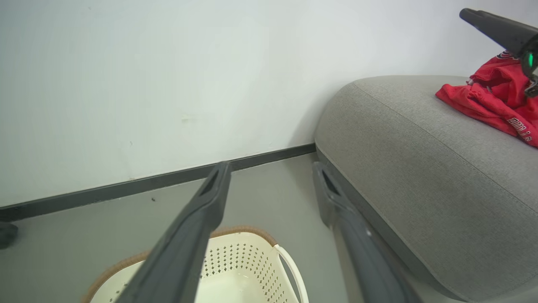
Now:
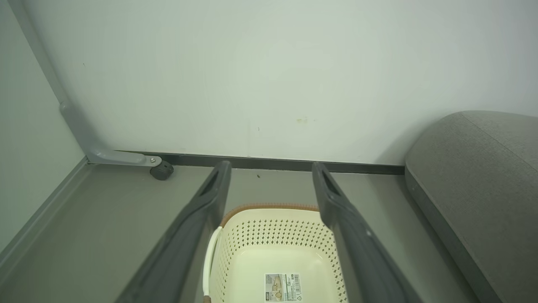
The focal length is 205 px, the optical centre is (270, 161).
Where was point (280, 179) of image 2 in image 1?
[185, 195]
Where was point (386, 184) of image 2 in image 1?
[302, 166]
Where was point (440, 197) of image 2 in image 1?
[350, 172]
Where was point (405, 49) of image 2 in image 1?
[285, 17]
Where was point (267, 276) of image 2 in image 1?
out of view
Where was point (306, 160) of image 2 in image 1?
[212, 163]
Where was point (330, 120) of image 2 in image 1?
[223, 113]
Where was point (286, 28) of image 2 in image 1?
out of view
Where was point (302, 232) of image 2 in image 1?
[217, 261]
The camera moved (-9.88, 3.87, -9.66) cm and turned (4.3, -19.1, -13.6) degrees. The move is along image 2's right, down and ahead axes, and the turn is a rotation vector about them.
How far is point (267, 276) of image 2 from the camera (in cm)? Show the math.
Match in image 1: out of view, so can't triangulate
Estimated depth ~ 47.6 cm
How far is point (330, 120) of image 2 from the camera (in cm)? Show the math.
Match in image 1: (223, 113)
Lens distortion: small
Without the rotation = (223, 113) rotated by (-4.3, 19.1, 13.6) degrees = (302, 128)
Shift in x = 302 - 330 = -28 px
Pixels from centre = 302 - 270 = 32 px
Depth = (focal length * move right - pixels from centre * move ahead) / shift = (205 * (-9.88) - 32 * (-9.66)) / (-28) = (-2025.4 - (-309.12)) / (-28) = -1716.28 / (-28) = 61.3 cm
